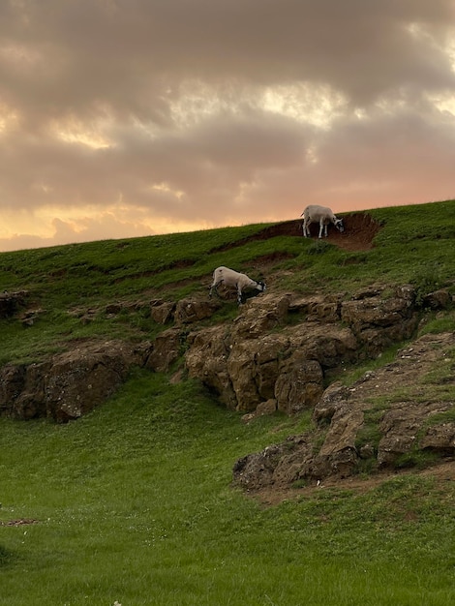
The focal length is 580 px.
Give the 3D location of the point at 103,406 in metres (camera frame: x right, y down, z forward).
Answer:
(-6.38, 5.29, 29.80)

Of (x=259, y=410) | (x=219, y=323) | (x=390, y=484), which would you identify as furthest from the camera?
(x=219, y=323)

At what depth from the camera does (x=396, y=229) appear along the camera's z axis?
37875 millimetres

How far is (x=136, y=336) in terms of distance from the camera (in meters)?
33.9

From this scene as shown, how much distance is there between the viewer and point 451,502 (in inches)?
476

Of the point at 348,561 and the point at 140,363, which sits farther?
the point at 140,363

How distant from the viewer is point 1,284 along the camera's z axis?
4728 cm

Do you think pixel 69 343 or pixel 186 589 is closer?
pixel 186 589

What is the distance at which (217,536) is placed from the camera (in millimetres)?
13742

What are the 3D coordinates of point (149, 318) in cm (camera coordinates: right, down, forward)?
(-483, 99, 3597)

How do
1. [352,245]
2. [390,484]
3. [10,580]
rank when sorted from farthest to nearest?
[352,245], [390,484], [10,580]

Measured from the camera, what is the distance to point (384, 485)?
13.4 metres

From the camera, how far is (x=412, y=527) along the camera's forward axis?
11.8 m

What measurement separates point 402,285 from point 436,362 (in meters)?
8.22

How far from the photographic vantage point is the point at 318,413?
60.3 feet

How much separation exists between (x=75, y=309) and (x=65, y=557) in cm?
2878

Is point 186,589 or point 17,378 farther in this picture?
point 17,378

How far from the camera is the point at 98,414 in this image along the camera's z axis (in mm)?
29172

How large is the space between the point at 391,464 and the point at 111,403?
18.5 metres

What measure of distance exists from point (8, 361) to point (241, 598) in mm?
27633

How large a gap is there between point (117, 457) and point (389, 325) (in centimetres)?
1299

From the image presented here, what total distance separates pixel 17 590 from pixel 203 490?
7.76m

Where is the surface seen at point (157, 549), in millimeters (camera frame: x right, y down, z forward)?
(-1589, 5576, 13141)
